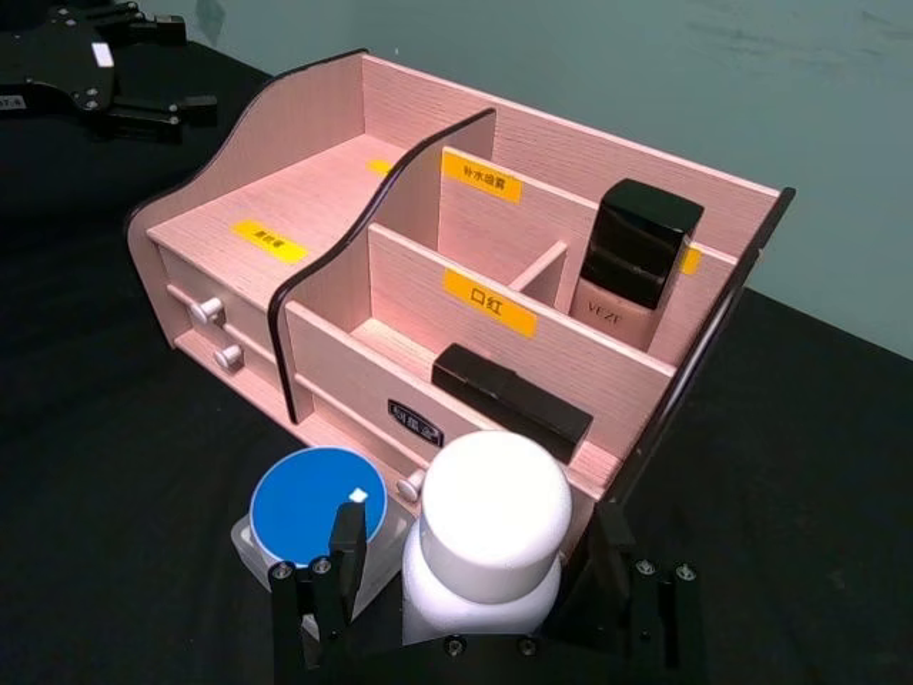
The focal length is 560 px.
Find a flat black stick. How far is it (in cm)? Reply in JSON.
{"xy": [507, 401], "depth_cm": 25.3}
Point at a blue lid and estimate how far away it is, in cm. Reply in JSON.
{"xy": [315, 501], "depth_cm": 22.3}
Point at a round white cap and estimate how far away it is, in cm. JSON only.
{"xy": [492, 501], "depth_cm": 12.3}
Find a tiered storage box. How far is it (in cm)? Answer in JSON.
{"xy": [287, 170], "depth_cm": 35.7}
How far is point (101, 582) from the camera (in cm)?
24.6
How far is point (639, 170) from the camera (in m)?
0.295
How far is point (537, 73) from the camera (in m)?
0.476
